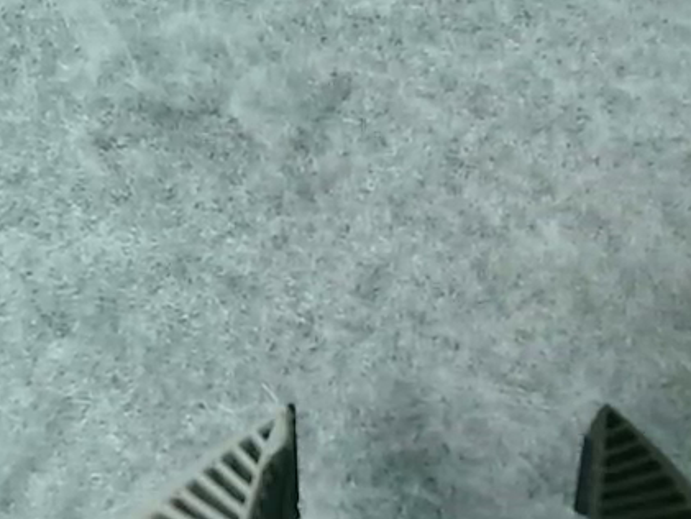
Q1. what depth is point 104,372 at
Report lengths in centimetres. Answer in a sentence.
A1. Point 104,372 sits 14.8 cm from the camera.

Q2. how far is it point 521,482 to point 171,232
Report lengths in centimetres. Answer in a sentence.
A2. Going straight from point 521,482 to point 171,232 covers 8.7 cm.

Q3. Range to point 521,482 in centimetres? Answer in a sentence.
A3. Relative to the camera, point 521,482 sits at a depth of 14.2 cm.

Q4. Point 32,426 — depth in centimetres? Answer in a sentence.
A4. Point 32,426 has a depth from the camera of 14.5 cm.

Q5. In this picture, how far from the camera is point 516,493 in centimetres? Answer in a sentence.
A5. Point 516,493 lies at roughly 14.1 cm from the camera.

Q6. Guess how far point 171,232 is from the lens. Report lengths in centimetres. Answer in a sentence.
A6. The estimated depth of point 171,232 from the camera is 15.7 cm.

Q7. In this photo, does point 524,508 lie less than 32 cm from the point the shot was taken from? True or false?
A7. True

